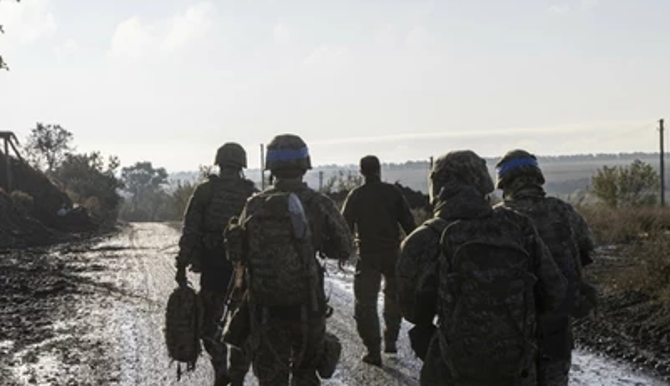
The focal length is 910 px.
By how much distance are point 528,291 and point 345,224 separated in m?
2.47

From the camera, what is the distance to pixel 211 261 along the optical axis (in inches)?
310

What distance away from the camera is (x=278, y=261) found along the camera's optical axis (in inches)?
232

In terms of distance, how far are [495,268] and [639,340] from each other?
764 cm

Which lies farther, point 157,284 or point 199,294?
point 157,284

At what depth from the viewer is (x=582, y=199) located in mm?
34436

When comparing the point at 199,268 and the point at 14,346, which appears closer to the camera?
the point at 199,268

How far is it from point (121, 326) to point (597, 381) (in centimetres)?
668

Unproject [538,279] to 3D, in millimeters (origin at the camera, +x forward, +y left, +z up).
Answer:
(4376, -972, -415)

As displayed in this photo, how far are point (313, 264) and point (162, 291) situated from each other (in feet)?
36.1

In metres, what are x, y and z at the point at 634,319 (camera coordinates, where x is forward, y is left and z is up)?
(12.23, -3.98, -1.69)

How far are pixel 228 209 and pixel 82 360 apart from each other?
11.7 feet

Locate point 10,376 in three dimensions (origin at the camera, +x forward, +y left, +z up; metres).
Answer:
(9.28, 3.32, -1.89)

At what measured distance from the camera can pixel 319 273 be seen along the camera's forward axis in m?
6.09

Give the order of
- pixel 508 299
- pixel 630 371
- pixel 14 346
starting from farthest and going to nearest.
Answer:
pixel 14 346 > pixel 630 371 > pixel 508 299

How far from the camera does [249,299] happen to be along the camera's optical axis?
19.9 feet

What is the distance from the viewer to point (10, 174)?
41.1 m

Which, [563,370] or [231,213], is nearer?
[563,370]

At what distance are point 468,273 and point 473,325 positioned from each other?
237 mm

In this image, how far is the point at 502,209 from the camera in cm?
438

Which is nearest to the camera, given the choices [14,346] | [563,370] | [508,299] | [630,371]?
[508,299]

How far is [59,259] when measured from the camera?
77.4 ft

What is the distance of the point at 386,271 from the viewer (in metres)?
10.1
